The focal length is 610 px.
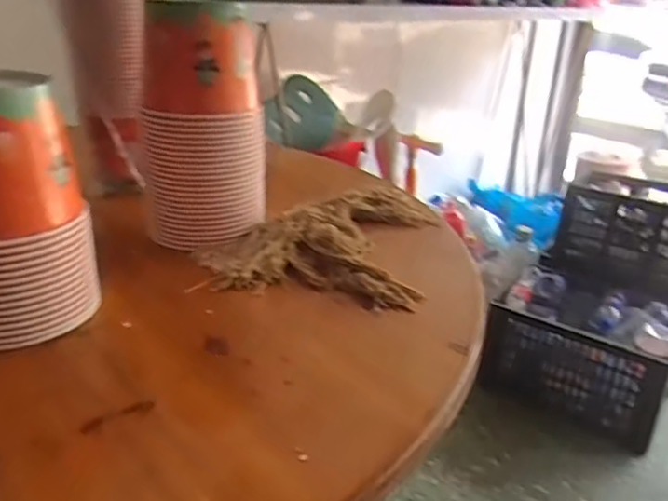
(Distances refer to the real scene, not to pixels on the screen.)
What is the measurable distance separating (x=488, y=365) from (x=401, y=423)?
1237 millimetres

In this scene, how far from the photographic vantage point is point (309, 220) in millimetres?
886

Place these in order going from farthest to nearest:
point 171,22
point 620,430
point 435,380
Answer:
point 620,430
point 171,22
point 435,380

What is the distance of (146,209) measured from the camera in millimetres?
879

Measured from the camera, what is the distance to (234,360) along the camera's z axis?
0.596 m

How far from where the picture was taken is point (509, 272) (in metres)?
2.028

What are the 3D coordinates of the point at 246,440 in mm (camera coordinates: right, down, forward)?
(-70, 152, 492)

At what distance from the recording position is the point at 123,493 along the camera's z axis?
44.3cm

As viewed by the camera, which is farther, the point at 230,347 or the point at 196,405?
the point at 230,347

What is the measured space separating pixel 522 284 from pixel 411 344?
1.330 meters

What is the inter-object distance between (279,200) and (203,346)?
717 millimetres

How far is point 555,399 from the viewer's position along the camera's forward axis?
1.730m

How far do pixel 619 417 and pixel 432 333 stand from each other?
4.132 feet

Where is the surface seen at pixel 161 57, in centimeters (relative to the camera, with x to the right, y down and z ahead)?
(-20.8, -23.4, 74.2)

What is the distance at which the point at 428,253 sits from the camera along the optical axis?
2.934ft

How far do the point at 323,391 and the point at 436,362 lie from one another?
12.9 centimetres

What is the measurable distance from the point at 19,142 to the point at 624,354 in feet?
4.906

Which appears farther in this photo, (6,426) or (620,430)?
(620,430)

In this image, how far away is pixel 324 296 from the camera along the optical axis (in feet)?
2.405

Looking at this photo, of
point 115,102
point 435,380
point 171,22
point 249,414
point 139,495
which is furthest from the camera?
point 115,102

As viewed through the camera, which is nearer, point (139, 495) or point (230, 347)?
point (139, 495)

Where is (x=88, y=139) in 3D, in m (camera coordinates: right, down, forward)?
(-0.402, -0.182, 1.003)

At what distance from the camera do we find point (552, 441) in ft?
5.543
